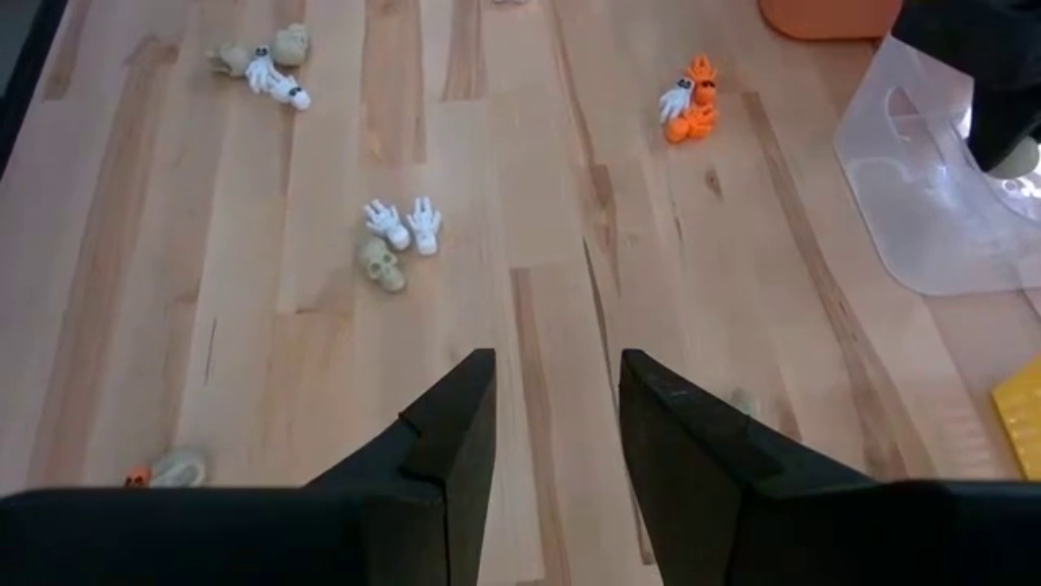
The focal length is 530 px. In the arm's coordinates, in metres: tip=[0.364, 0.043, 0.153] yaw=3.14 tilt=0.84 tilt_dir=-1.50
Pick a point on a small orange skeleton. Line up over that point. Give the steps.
Small orange skeleton: at (692, 124)
Where the gripper would land: (566, 483)
Offset right in the picture ≈ 0.085 m
Offset up in the picture ≈ 0.206 m
Picture right, in the arm's axes = (cos(yaw), sin(yaw)) = (cos(3.14), sin(3.14)) = (-1.000, 0.002)
Picture up, in the arm's axes = (-sin(yaw), cos(yaw)) = (-0.002, -1.000)
Move = offset right × picture right + offset up × picture up = 0.085 × (-1.000, 0.002) + 0.206 × (-0.002, -1.000) = (-0.085, -0.206) m
New position = tip + move = (0.364, 0.043) + (-0.085, -0.206) = (0.279, -0.163) m
Distance to move = √((-0.085)² + (-0.206)²) = 0.223 m
Lined up already (within 0.02 m)? 0.223 ≥ 0.02, so no
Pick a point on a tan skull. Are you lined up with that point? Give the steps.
Tan skull: at (381, 266)
Where the gripper would land: (566, 483)
Offset right in the picture ≈ -0.096 m
Offset up in the picture ≈ 0.109 m
Picture right, in the arm's axes = (cos(yaw), sin(yaw)) = (cos(3.14), sin(3.14)) = (-1.000, 0.002)
Picture up, in the arm's axes = (-sin(yaw), cos(yaw)) = (-0.002, -1.000)
Move = offset right × picture right + offset up × picture up = -0.096 × (-1.000, 0.002) + 0.109 × (-0.002, -1.000) = (0.096, -0.109) m
New position = tip + move = (0.364, 0.043) + (0.096, -0.109) = (0.460, -0.066) m
Distance to move = √(0.096² + (-0.109)²) = 0.145 m
Lined up (within 0.02 m)? 0.145 ≥ 0.02, so no
